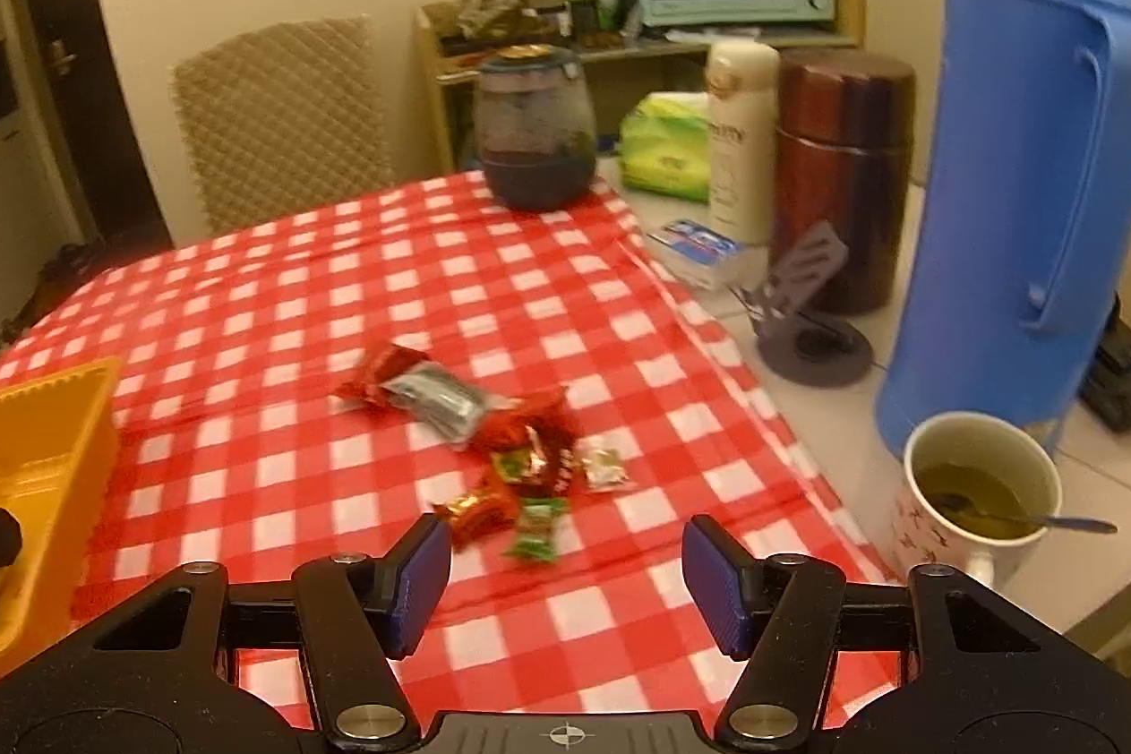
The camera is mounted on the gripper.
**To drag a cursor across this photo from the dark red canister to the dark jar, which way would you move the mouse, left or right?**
left

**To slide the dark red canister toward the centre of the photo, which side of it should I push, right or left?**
right

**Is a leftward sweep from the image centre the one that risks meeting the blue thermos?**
no

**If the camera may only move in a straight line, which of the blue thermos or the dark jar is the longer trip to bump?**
the dark jar

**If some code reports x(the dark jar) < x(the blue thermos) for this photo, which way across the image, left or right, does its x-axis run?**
right

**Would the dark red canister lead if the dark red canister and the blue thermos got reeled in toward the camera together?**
no

